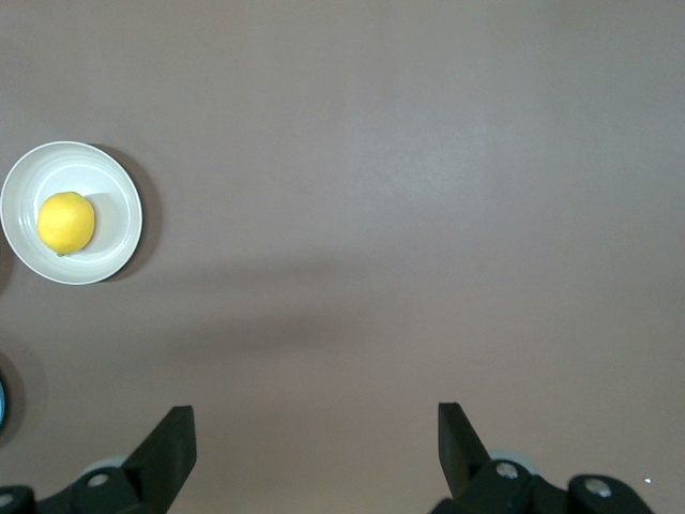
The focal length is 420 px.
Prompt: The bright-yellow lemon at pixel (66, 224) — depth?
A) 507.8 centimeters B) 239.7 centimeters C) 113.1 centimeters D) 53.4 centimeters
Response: D)

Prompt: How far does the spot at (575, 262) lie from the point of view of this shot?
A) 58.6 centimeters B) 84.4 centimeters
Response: A)

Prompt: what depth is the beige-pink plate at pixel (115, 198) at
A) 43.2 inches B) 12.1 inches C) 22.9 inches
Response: C)

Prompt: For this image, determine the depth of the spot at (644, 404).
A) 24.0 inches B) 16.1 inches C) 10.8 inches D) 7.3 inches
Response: A)

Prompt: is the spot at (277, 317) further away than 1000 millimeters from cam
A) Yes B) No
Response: B)

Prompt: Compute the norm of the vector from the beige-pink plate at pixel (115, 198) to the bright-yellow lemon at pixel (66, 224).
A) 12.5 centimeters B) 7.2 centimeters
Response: B)

